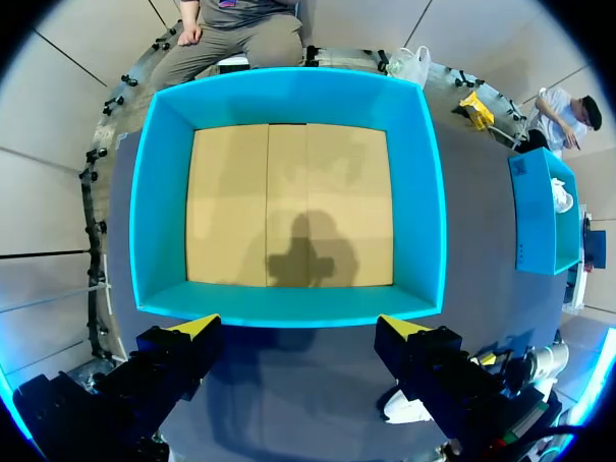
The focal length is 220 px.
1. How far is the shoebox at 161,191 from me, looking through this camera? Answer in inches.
10.1 in or so.
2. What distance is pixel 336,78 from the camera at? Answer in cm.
22.2 cm from the camera.
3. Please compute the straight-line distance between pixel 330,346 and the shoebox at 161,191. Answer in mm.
373 mm or so.
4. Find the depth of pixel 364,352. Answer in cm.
Roughly 34.2 cm.
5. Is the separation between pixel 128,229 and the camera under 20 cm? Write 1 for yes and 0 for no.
0
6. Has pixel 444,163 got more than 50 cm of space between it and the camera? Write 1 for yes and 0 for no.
0
